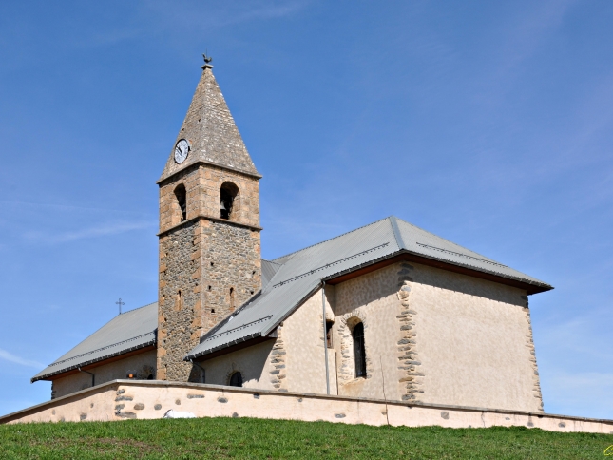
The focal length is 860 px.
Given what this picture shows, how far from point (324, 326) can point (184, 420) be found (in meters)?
9.56

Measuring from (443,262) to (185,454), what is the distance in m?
13.6

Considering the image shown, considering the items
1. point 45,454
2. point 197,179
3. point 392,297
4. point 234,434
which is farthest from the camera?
point 197,179

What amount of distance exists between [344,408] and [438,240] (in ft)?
33.4

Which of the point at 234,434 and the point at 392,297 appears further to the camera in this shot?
the point at 392,297

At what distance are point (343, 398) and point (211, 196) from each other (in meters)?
12.9

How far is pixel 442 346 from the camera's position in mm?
26361

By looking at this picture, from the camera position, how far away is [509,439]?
20.7 meters

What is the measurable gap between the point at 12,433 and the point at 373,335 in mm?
12713

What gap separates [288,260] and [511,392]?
1035 cm

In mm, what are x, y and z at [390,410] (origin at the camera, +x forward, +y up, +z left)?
(21657, -4536, -2107)

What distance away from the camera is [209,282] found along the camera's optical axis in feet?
101

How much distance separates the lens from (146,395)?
1932cm

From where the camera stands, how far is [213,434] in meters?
16.8

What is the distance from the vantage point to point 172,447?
15.6 m

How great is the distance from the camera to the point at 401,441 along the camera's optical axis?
18423 mm

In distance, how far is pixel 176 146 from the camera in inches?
1344

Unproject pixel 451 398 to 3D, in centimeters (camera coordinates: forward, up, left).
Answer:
(2597, -510, -439)

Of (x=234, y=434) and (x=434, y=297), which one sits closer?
(x=234, y=434)

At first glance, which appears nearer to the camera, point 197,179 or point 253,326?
point 253,326

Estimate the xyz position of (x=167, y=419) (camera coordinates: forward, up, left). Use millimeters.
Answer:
(18381, -4046, 2960)

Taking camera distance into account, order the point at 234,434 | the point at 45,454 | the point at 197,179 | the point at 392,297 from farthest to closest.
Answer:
the point at 197,179 → the point at 392,297 → the point at 234,434 → the point at 45,454

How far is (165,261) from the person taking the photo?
1291 inches
